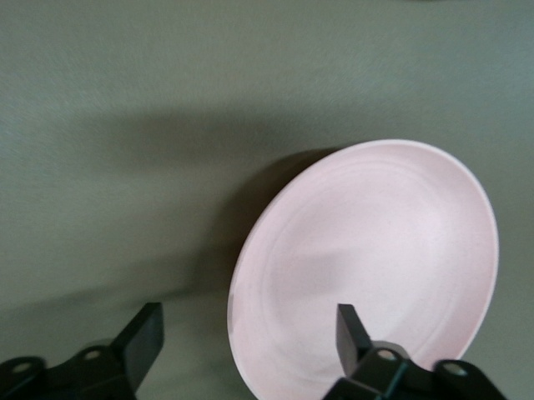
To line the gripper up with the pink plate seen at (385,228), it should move 93 mm to the right and 38 mm up.
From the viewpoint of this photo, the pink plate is 233 mm away.
